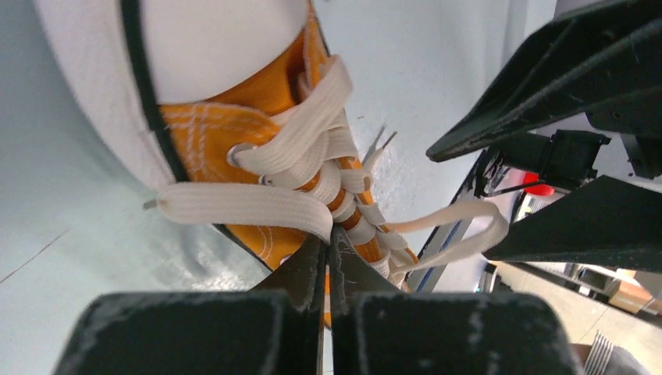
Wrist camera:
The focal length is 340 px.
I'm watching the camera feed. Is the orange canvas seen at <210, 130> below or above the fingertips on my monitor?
In the photo, the orange canvas seen at <210, 130> is above the fingertips.
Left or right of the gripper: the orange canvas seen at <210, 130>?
The answer is left.
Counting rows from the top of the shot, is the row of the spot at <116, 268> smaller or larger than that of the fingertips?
The row number is larger for the spot at <116, 268>.
